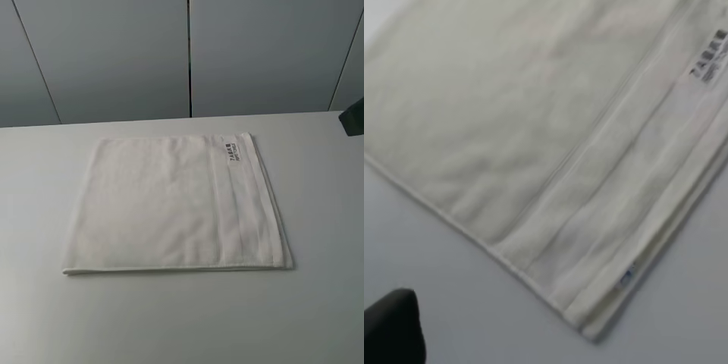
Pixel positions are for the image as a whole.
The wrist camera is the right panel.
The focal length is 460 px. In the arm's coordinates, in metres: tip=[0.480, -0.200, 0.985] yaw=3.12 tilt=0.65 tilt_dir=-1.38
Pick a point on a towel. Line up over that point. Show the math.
Towel: at (553, 129)
Going straight down, the gripper lands at: (639, 299)
Offset right in the image: about -0.074 m
Offset up in the image: about 0.155 m
Image right, in the arm's axes = (cos(yaw), sin(yaw)) = (cos(3.12), sin(3.12)) = (-1.000, 0.022)
Image up, in the arm's axes = (-sin(yaw), cos(yaw)) = (-0.022, -1.000)
Move = offset right * image right + offset up * image up = -0.074 * (-1.000, 0.022) + 0.155 * (-0.022, -1.000) = (0.071, -0.157) m
Goal = tip + move = (0.480, -0.200) + (0.071, -0.157) = (0.551, -0.357) m
Length of the move = sqrt(0.071^2 + (-0.157)^2) = 0.172 m
Lined up to begin with (within 0.02 m)? 0.172 >= 0.02, so no
